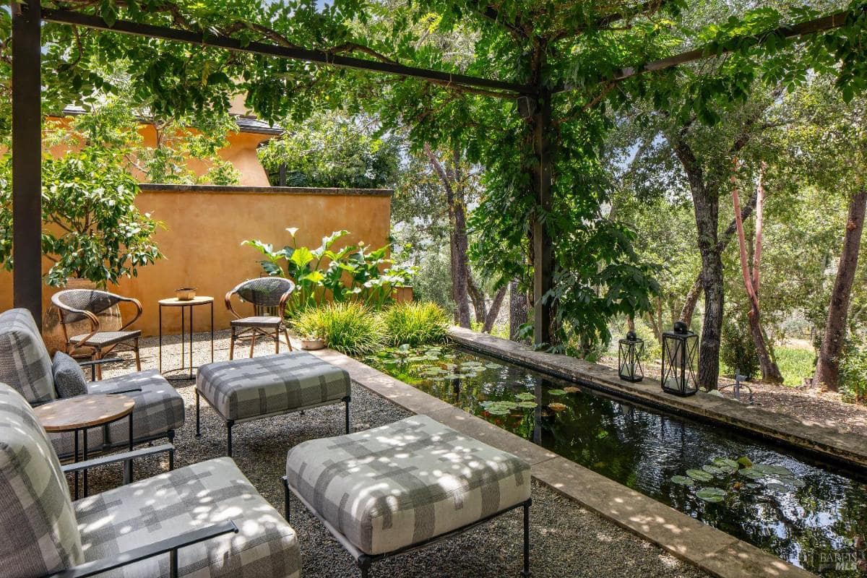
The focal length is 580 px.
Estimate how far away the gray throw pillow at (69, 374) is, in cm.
295.1
